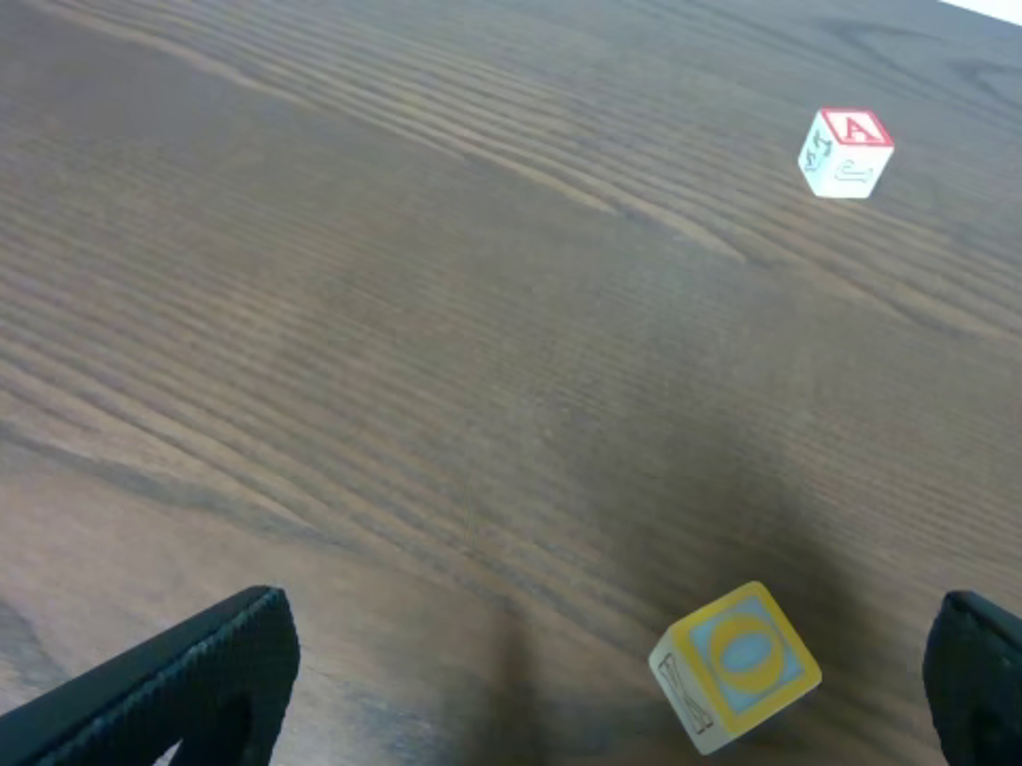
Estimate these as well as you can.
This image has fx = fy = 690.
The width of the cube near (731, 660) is 3.8 cm.
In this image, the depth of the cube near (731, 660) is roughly 17.0 cm.
